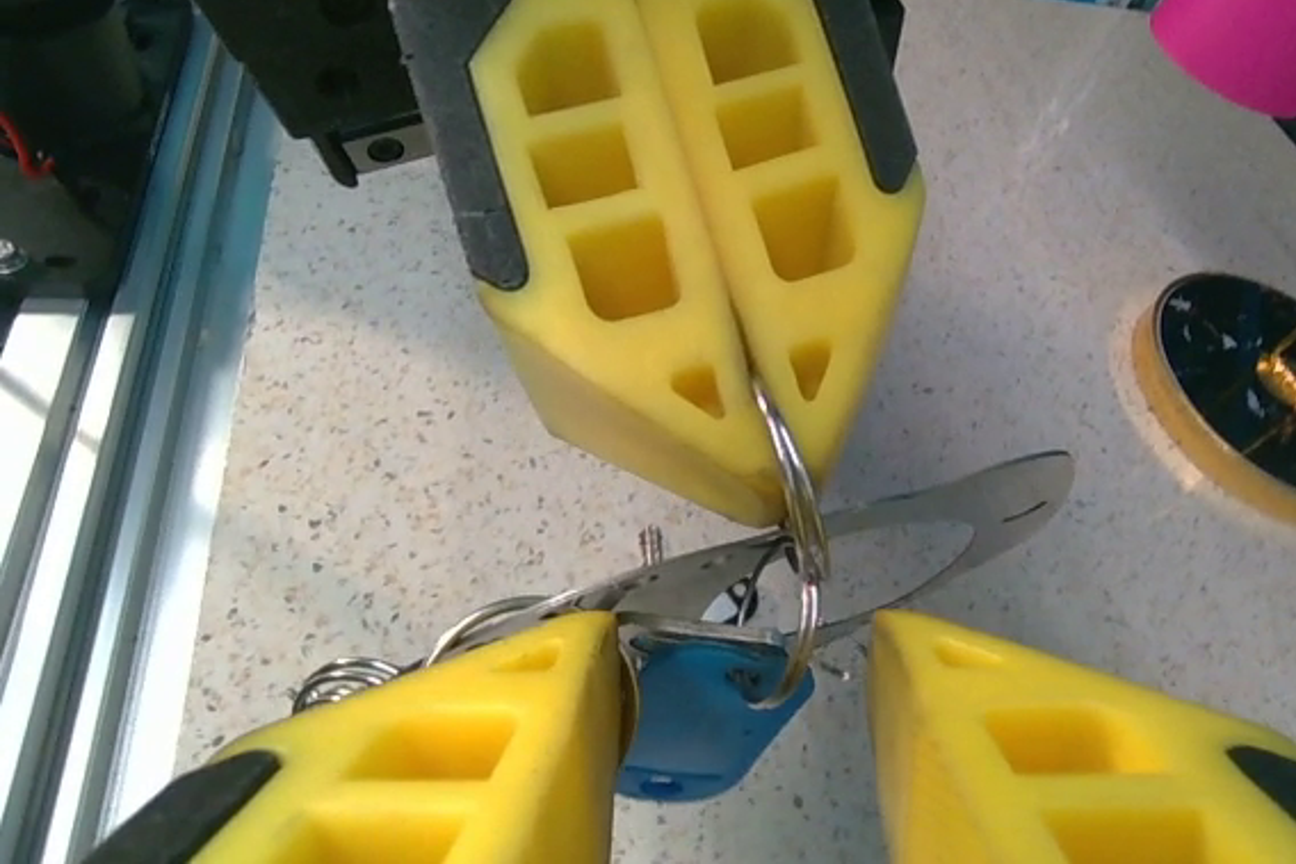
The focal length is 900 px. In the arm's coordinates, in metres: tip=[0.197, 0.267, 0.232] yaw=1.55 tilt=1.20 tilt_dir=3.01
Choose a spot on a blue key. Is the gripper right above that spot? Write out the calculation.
Blue key: pixel (701, 737)
Spot straight below the gripper: (716, 699)
Offset right in the picture: about 0.001 m
Offset up in the picture: about -0.002 m
Picture right, in the arm's axes = (cos(yaw), sin(yaw)) = (cos(1.55), sin(1.55)) = (0.021, 1.000)
Picture up, in the arm's axes = (-sin(yaw), cos(yaw)) = (-1.000, 0.021)
Move = offset right * picture right + offset up * picture up = 0.001 * (0.021, 1.000) + (-0.002) * (-1.000, 0.021) = (0.002, 0.001) m
New position = tip + move = (0.197, 0.267) + (0.002, 0.001) = (0.199, 0.268) m
Distance to move = sqrt(0.002^2 + 0.001^2) = 0.002 m
Lined up (within 0.02 m)? 0.002 < 0.02, so yes
